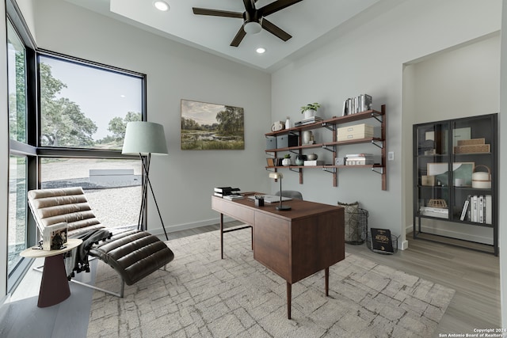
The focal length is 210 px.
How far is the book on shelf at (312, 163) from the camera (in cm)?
364.0
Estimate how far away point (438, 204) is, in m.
3.01
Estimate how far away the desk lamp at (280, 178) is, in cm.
171.3
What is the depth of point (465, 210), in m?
2.78
